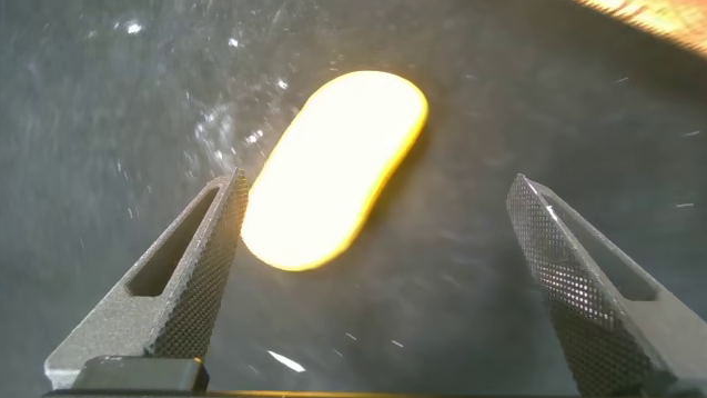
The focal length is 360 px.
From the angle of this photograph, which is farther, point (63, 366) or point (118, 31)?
point (118, 31)

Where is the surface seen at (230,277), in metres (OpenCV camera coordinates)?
(-0.081, 0.051, 0.235)

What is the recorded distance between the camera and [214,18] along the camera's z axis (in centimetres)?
21.4

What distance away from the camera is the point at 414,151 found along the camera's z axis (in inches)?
8.40

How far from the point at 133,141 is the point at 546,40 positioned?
0.254 meters

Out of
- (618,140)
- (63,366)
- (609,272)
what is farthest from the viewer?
(618,140)

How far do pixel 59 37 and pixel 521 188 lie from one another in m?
0.281

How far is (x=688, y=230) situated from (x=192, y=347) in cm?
25.9

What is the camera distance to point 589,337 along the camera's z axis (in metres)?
0.083

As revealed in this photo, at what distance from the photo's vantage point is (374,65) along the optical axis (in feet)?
0.685

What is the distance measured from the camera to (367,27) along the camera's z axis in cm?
20.6

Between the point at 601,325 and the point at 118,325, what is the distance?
0.338ft

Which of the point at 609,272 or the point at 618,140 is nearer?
the point at 609,272

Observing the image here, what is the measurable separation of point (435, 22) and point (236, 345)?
23.7 cm

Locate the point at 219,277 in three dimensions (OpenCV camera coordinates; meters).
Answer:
(-0.038, 0.022, 0.102)

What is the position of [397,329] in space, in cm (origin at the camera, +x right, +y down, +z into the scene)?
(2.8, 8.3, 22.9)

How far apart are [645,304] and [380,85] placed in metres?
0.140

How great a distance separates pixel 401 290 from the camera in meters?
0.225

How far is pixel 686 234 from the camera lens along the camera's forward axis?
204mm

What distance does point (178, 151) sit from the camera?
22.7 centimetres

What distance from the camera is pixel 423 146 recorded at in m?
0.212

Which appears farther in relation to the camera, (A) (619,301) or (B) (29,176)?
(B) (29,176)

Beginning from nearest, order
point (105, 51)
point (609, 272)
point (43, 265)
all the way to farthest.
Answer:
point (609, 272)
point (105, 51)
point (43, 265)
